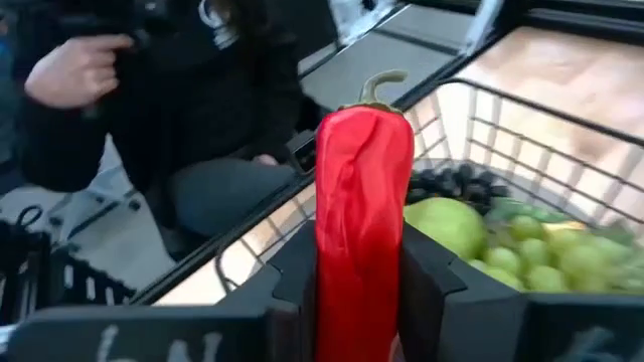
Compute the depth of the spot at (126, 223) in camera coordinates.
1598 mm
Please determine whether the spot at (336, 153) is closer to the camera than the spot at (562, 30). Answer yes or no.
yes
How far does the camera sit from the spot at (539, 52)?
503 mm
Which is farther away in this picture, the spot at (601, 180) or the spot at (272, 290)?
the spot at (601, 180)
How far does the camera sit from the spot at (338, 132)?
81 mm
